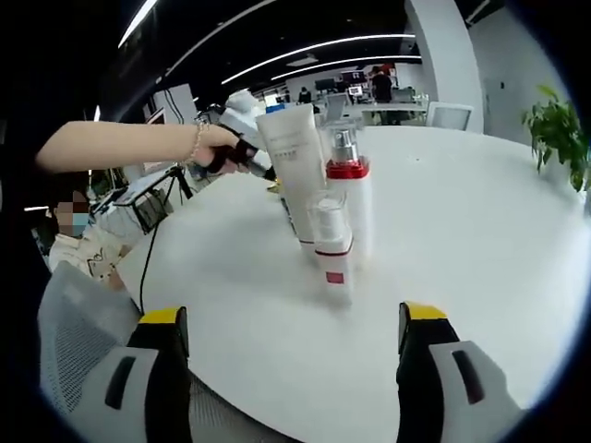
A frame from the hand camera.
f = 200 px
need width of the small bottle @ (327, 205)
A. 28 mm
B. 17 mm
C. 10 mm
A. 28 mm

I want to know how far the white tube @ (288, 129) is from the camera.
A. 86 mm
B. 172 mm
B. 172 mm

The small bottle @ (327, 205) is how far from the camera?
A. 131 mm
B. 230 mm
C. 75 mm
A. 131 mm

